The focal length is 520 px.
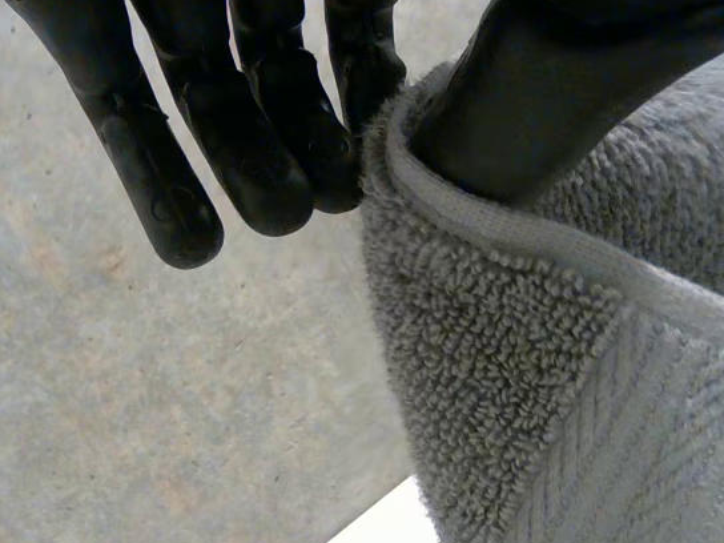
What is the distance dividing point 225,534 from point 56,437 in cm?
21.1

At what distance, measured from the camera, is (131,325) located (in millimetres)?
554

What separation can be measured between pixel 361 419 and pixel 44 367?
0.361 m

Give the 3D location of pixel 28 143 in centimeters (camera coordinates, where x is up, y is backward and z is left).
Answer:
(13.3, -52.1, 34.5)

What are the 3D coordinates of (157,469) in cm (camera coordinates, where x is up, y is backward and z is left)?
(-21.3, -55.7, 22.0)

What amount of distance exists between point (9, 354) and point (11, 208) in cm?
14.8

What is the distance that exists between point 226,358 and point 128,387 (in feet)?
0.353

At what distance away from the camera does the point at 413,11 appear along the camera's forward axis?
0.730 m

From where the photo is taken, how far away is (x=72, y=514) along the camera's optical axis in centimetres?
52.1

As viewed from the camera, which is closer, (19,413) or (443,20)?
(19,413)

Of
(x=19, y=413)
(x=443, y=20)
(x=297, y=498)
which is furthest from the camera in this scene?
(x=443, y=20)

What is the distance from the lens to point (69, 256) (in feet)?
1.747

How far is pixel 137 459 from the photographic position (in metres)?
0.549

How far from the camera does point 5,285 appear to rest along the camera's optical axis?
50.7 centimetres

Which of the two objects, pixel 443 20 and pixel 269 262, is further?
pixel 443 20

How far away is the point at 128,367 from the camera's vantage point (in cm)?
55.0

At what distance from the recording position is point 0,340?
50.3cm

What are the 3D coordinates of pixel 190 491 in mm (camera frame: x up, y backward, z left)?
(-242, -570, 188)

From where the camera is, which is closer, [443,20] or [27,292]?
[27,292]

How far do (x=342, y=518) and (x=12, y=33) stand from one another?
0.656 m

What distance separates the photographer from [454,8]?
760 millimetres

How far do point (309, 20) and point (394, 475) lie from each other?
59.7 centimetres

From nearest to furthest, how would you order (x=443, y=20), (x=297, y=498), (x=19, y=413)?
1. (x=19, y=413)
2. (x=297, y=498)
3. (x=443, y=20)
